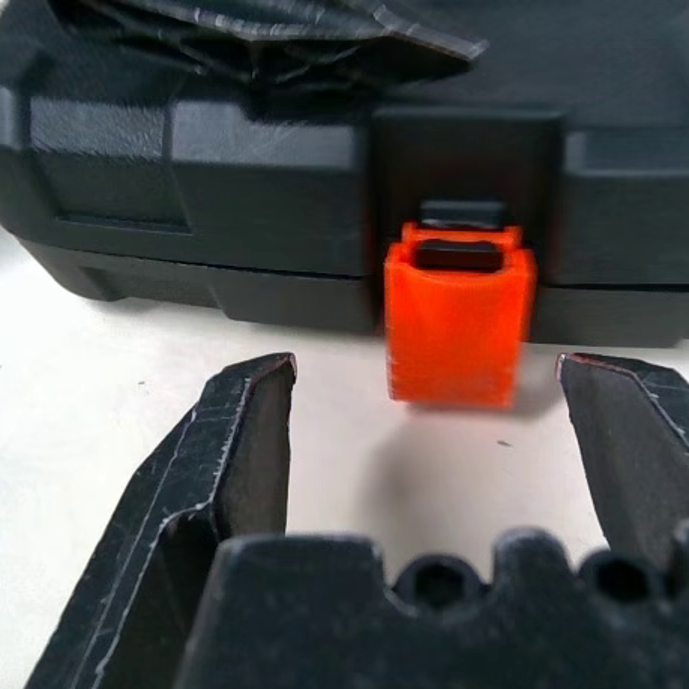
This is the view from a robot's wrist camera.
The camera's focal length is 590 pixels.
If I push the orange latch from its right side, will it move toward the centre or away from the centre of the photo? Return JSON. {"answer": "toward the centre"}
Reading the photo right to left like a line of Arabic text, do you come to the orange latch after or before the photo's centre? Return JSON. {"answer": "before"}
